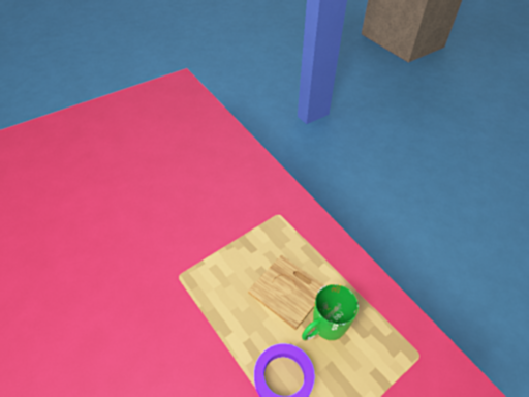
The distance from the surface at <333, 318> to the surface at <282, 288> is 12.2 cm.
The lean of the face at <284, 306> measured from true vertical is 90°.
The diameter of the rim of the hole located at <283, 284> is 4.9 cm.
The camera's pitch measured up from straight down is 40°.
